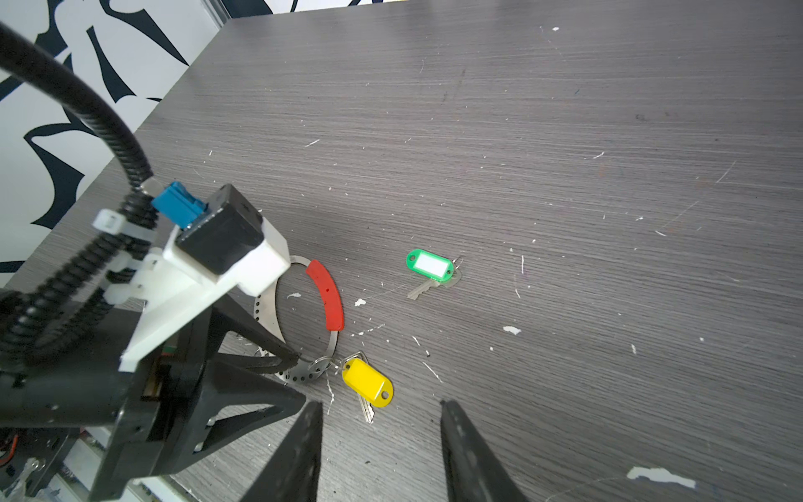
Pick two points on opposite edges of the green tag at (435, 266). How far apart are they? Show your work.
Real span: about 4.7 cm
Opposite edges: (407, 256), (452, 273)
Apparent span = sqrt((452 - 407)^2 + (273 - 256)^2) = 48 px
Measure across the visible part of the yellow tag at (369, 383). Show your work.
Real span: about 4.9 cm
Opposite edges: (344, 363), (390, 400)
Apparent span = sqrt((390 - 344)^2 + (400 - 363)^2) = 59 px
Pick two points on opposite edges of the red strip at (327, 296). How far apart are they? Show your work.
Real span: about 8.0 cm
Opposite edges: (314, 260), (340, 330)
Apparent span = sqrt((340 - 314)^2 + (330 - 260)^2) = 75 px
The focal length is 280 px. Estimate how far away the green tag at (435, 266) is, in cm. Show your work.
Distance = focal length * real span / apparent span = 280 * 4.7 / 48 = 27.4 cm
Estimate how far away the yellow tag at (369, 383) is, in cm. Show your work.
Distance = focal length * real span / apparent span = 280 * 4.9 / 59 = 23.3 cm
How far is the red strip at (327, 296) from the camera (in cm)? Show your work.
Distance = focal length * real span / apparent span = 280 * 8.0 / 75 = 29.9 cm
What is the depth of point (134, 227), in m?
0.122
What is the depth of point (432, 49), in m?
0.426
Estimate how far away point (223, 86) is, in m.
0.546
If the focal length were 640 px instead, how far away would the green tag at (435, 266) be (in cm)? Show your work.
Distance = focal length * real span / apparent span = 640 * 4.7 / 48 = 62.7 cm
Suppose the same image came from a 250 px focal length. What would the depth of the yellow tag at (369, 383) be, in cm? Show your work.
Distance = focal length * real span / apparent span = 250 * 4.9 / 59 = 20.8 cm
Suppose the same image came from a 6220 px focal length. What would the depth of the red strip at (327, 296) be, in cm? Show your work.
Distance = focal length * real span / apparent span = 6220 * 8.0 / 75 = 663.5 cm
